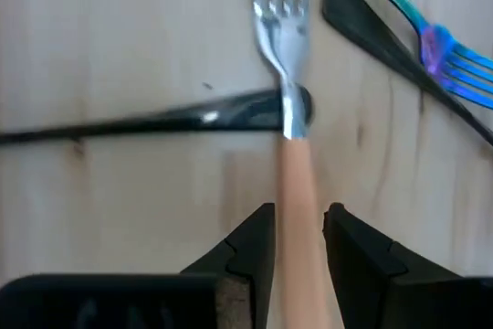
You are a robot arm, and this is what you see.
Reading across the image the way English is read, which one comes later, the orange-handled fork near (291, 174) or the dark fork near (140, 121)?
a: the dark fork
b: the orange-handled fork
Answer: b
If this shot were displayed unmirrored, unlike a selfie preview, is the orange-handled fork near (291, 174) on the right or left of the dark fork near (140, 121)?
a: right
b: left
Answer: a
Suppose the image is a map with north at the bottom. Is the orange-handled fork near (291, 174) north of the dark fork near (140, 121)?
a: no
b: yes
Answer: b
